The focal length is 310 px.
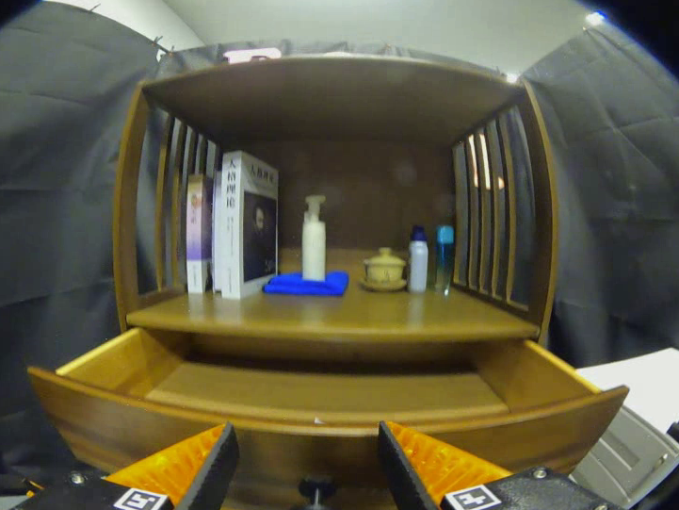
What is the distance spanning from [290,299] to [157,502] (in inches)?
16.82

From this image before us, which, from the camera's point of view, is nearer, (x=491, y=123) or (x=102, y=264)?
(x=491, y=123)

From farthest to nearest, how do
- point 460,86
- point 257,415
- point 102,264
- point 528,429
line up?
1. point 102,264
2. point 460,86
3. point 257,415
4. point 528,429

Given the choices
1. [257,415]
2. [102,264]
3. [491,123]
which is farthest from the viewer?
[102,264]

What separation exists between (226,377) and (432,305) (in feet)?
1.079

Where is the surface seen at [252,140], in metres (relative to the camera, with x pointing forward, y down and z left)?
(0.651, -0.309, 0.189)

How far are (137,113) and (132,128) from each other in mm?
33

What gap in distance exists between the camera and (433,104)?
1.468ft

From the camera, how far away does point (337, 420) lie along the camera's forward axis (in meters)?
0.299

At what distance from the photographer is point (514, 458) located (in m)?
0.140

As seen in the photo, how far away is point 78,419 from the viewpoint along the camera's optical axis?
0.140m

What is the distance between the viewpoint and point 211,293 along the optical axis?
491mm

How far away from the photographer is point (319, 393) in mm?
364

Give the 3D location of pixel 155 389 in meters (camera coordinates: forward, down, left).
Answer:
(0.319, 0.200, 0.243)

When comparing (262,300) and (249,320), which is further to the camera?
(262,300)

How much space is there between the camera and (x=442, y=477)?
0.247 feet

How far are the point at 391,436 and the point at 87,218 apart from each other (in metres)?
1.088

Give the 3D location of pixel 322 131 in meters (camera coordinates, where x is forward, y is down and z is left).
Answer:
(0.611, -0.304, 0.028)

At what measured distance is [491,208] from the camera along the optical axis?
474 millimetres

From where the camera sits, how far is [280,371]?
421 millimetres

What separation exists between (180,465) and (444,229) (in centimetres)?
58.0

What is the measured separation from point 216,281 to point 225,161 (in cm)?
23.5

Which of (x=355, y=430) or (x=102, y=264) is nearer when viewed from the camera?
(x=355, y=430)
